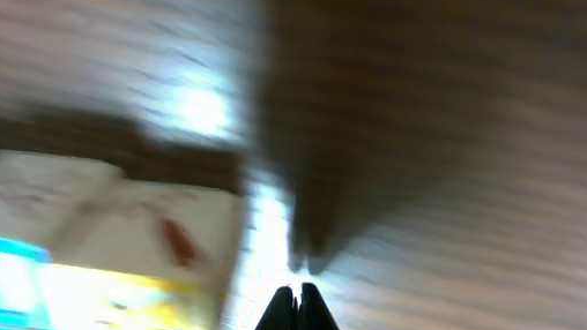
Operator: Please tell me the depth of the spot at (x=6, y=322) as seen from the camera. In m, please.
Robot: 0.073m, roughly.
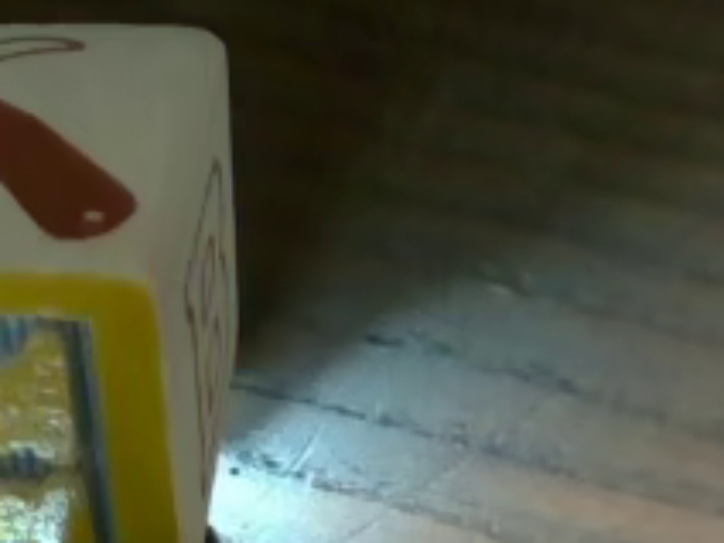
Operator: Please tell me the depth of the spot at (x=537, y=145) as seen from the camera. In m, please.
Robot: 0.084m, roughly.
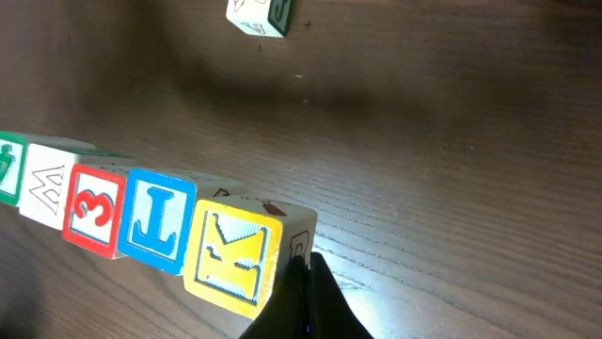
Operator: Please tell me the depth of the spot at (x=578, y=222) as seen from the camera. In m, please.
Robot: 0.159m, roughly.
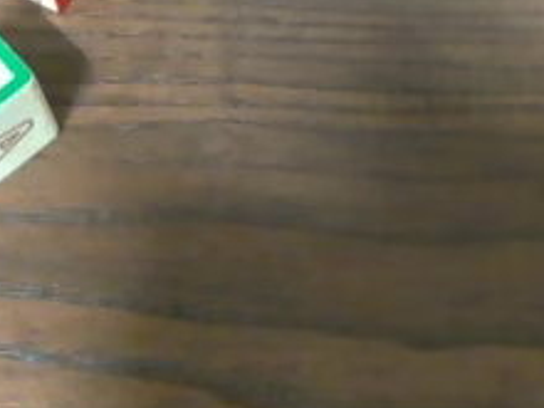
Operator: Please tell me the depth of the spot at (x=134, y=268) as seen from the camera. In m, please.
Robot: 0.195m, roughly.
